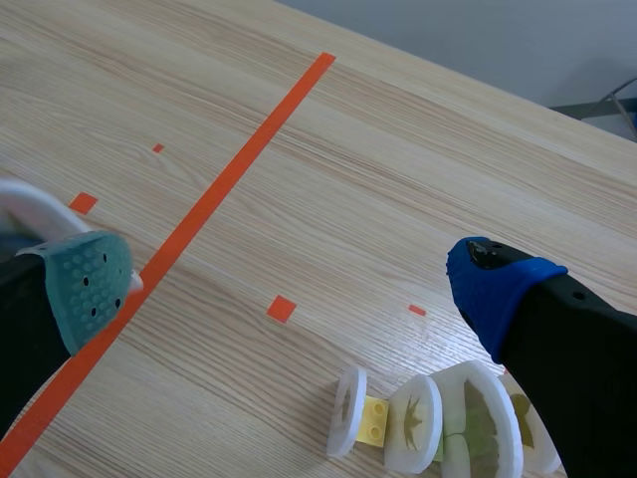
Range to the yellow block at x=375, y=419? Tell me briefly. Around 280 millimeters.
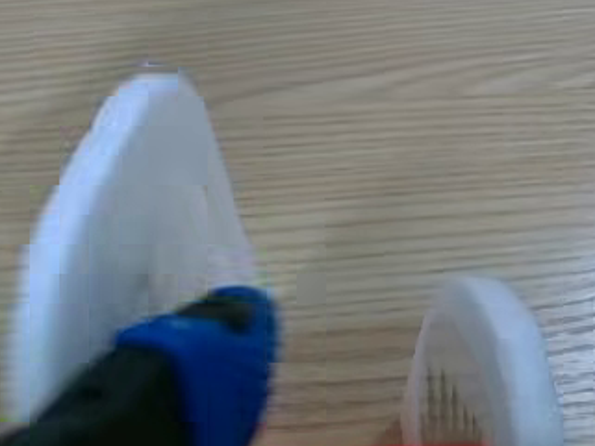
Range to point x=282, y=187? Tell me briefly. Around 206 millimeters.
